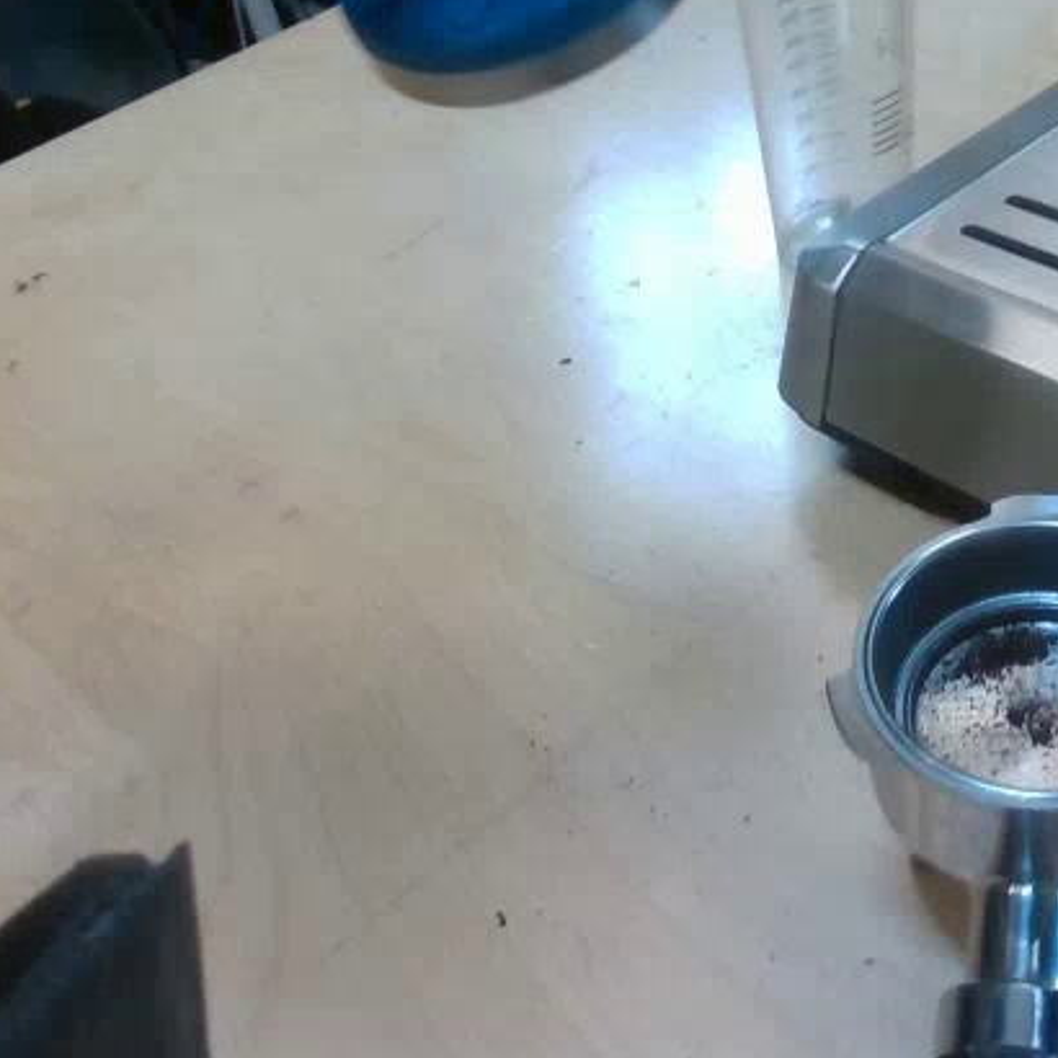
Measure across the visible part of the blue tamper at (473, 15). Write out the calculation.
Physical size: about 4.3 cm
Edge pixels: (344, 15), (667, 15)
Size in pixels = 667 - 344 = 323 px
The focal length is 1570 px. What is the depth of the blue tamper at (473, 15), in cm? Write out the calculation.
Depth = focal length * physical size / size in pixels = 1570 * 4.3 / 323 = 20.9 cm
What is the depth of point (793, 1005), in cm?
28.9
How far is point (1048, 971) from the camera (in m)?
0.24
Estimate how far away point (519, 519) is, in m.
0.41
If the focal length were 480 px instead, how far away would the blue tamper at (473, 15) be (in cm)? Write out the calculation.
Depth = focal length * physical size / size in pixels = 480 * 4.3 / 323 = 6.4 cm
